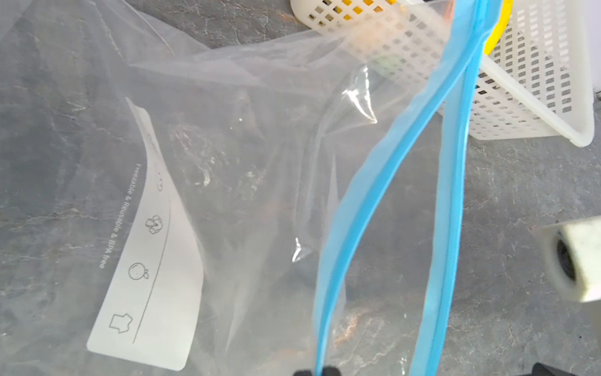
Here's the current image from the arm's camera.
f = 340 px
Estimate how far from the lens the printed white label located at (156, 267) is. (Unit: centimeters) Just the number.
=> 21.5
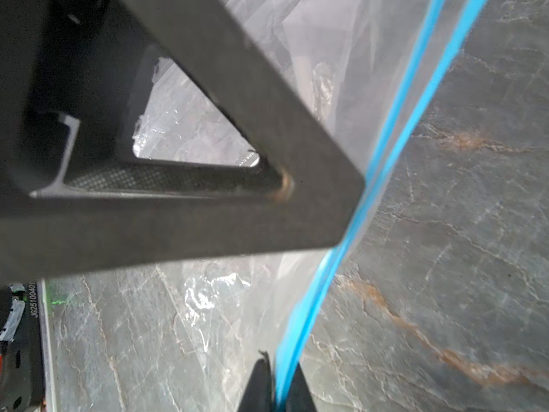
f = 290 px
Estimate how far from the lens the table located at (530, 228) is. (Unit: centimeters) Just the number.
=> 14.3
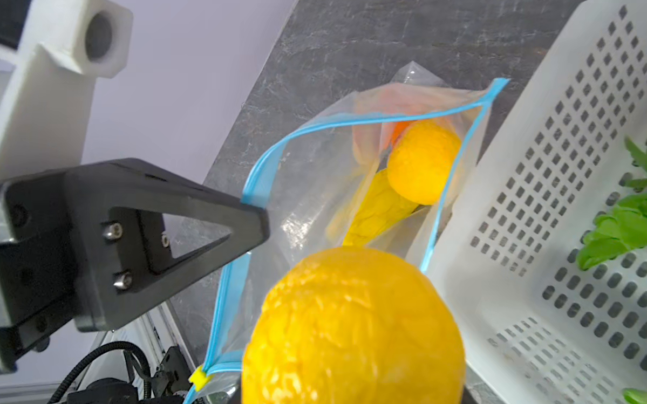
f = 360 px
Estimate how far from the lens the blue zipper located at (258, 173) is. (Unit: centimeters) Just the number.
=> 17.4
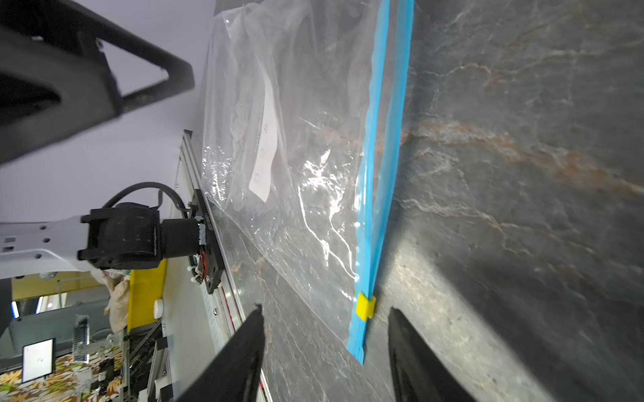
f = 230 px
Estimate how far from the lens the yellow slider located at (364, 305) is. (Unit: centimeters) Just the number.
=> 14.2
